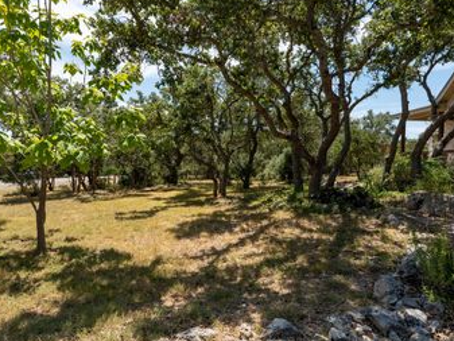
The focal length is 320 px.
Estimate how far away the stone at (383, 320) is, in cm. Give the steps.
Edges: (373, 307), (391, 330)
Actual size ≈ 30.9 cm
Apparent size = sqrt((391 - 373)^2 + (330 - 307)^2) = 29 px
Depth = focal length * actual size / apparent size = 320 * 30.9 / 29 = 341.0 cm
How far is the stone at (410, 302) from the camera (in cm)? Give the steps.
Edges: (396, 303), (421, 305)
Actual size ≈ 28.8 cm
Apparent size = sqrt((421 - 396)^2 + (305 - 303)^2) = 25 px
Depth = focal length * actual size / apparent size = 320 * 28.8 / 25 = 368.6 cm
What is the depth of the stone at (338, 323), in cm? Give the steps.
Edges: (326, 320), (351, 321)
Actual size ≈ 26.0 cm
Apparent size = sqrt((351 - 326)^2 + (321 - 320)^2) = 25 px
Depth = focal length * actual size / apparent size = 320 * 26.0 / 25 = 332.8 cm
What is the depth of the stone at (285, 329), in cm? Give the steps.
Edges: (264, 334), (300, 332)
Actual size ≈ 35.5 cm
Apparent size = sqrt((300 - 264)^2 + (334 - 332)^2) = 36 px
Depth = focal length * actual size / apparent size = 320 * 35.5 / 36 = 315.6 cm
